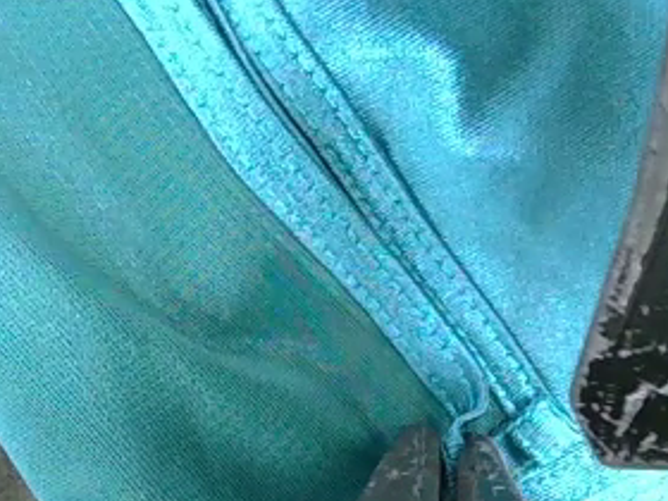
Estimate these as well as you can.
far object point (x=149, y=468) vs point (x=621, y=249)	point (x=149, y=468)
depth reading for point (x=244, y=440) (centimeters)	14.4
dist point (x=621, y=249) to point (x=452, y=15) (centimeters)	5.6
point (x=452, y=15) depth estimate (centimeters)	14.3
